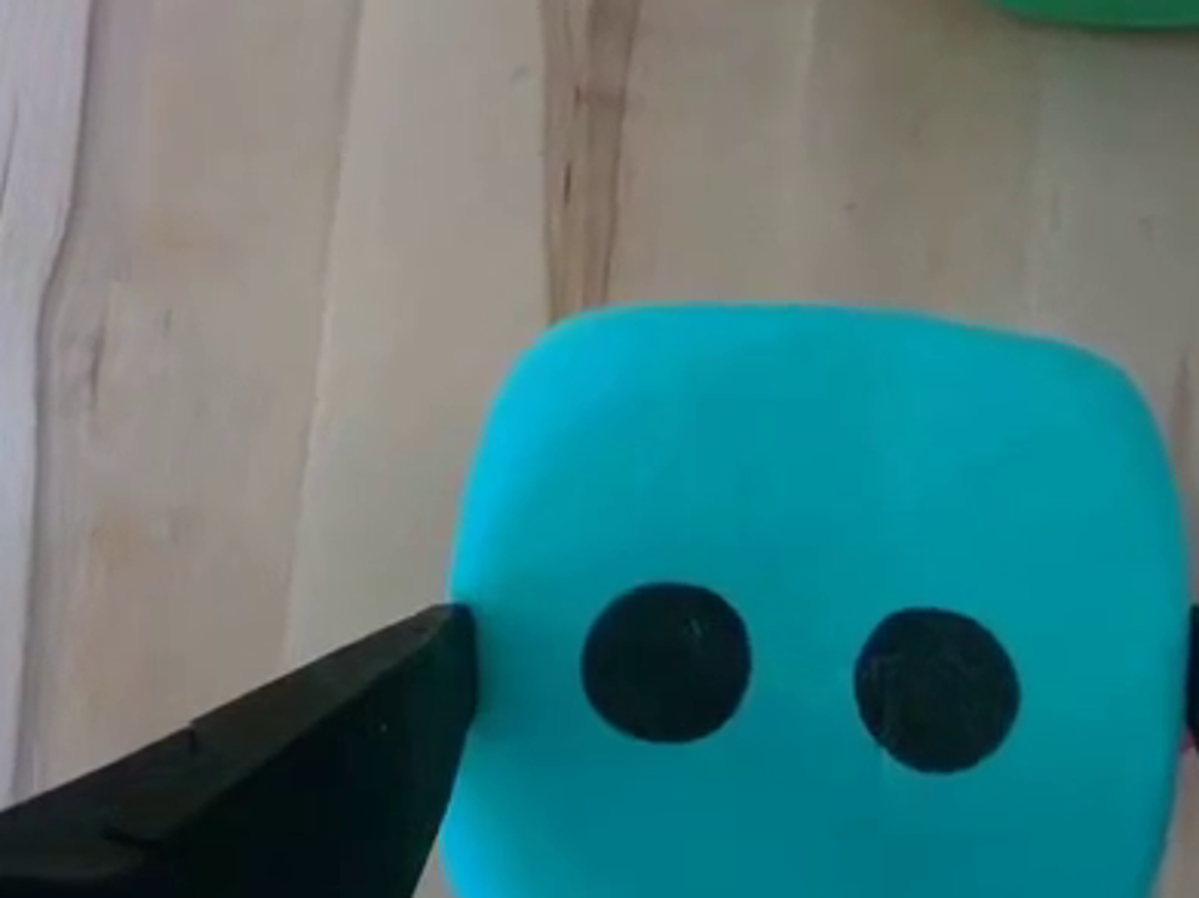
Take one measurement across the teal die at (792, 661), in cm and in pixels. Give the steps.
Physical size ≈ 7.5 cm
Opposite edges: (480, 650), (1182, 675)
Size in pixels = sqrt((1182 - 480)^2 + (675 - 650)^2) = 702 px
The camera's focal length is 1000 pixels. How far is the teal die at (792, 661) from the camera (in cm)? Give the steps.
Depth = focal length * physical size / size in pixels = 1000 * 7.5 / 702 = 10.7 cm
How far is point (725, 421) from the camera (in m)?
0.11
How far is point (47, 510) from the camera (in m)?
0.19
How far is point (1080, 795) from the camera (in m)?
0.10
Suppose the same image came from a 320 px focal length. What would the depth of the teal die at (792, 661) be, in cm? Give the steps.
Depth = focal length * physical size / size in pixels = 320 * 7.5 / 702 = 3.4 cm
